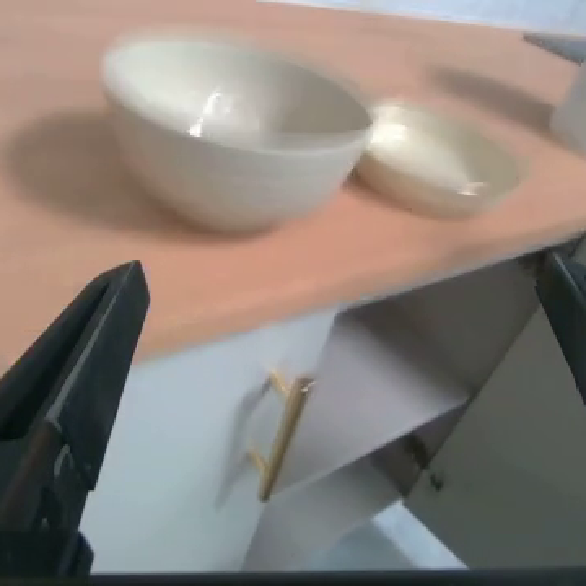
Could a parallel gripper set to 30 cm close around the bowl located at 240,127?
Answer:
Yes
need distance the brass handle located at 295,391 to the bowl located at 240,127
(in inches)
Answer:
It comes to 7.4 in.
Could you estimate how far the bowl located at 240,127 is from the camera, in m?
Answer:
The camera is 0.373 m from the bowl located at 240,127.
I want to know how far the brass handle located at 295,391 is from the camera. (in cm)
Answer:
Estimated at 35.9 cm.
